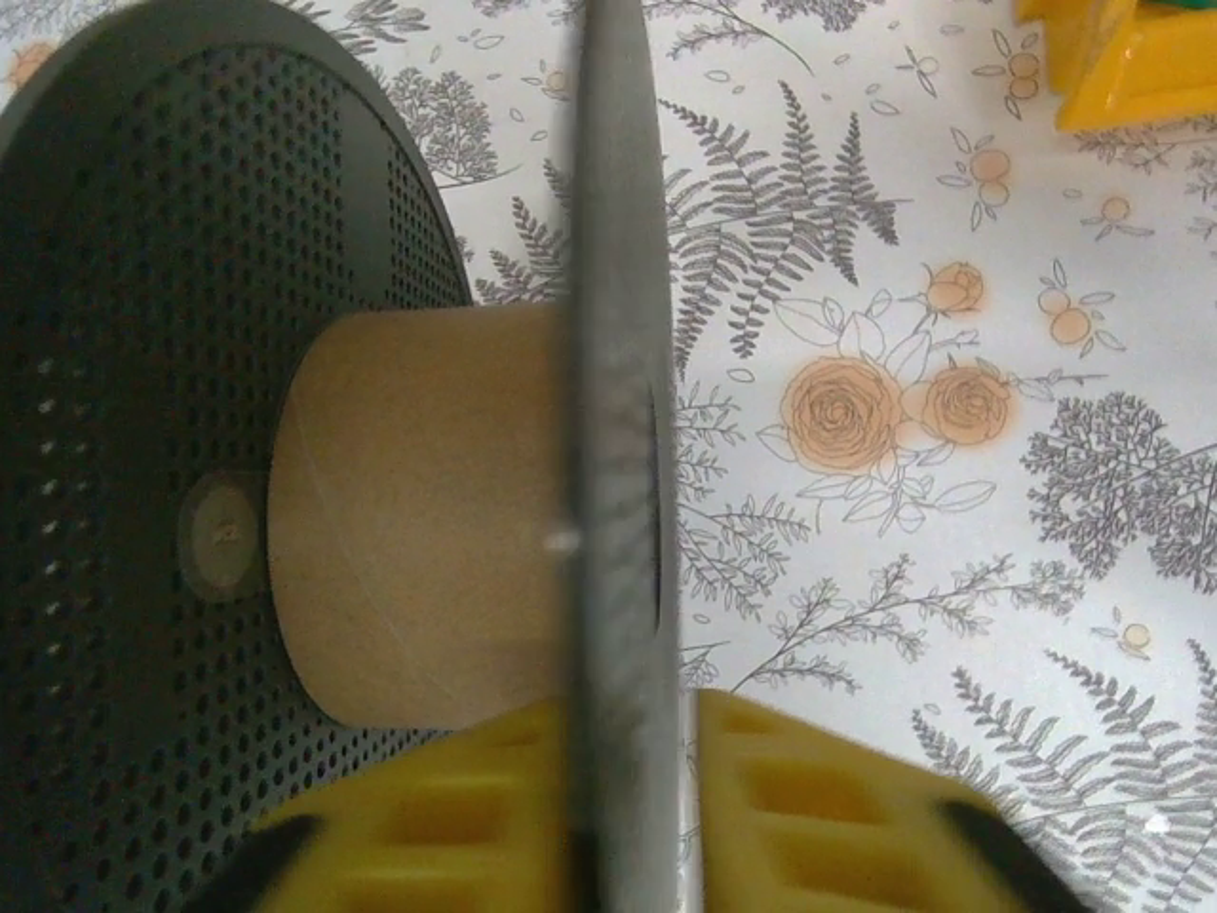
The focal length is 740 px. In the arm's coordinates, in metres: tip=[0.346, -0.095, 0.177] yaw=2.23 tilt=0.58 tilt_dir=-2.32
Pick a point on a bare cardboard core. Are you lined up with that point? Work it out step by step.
Bare cardboard core: at (421, 485)
Spot straight below the gripper: (674, 613)
Gap right in the picture ~ -0.035 m
Gap up in the picture ~ 0.033 m
Picture right, in the arm's axes = (cos(yaw), sin(yaw)) = (cos(2.23), sin(2.23)) = (-0.612, 0.790)
Picture up, in the arm's axes = (-sin(yaw), cos(yaw)) = (-0.790, -0.612)
Move = gap right * picture right + gap up * picture up = -0.035 * (-0.612, 0.790) + 0.033 * (-0.790, -0.612) = (-0.005, -0.048) m
Goal = tip + move = (0.346, -0.095) + (-0.005, -0.048) = (0.341, -0.143) m
Length of the move = sqrt((-0.005)**2 + (-0.048)**2) = 0.048 m
Lined up (within 0.02 m)? 0.048 >= 0.02, so no
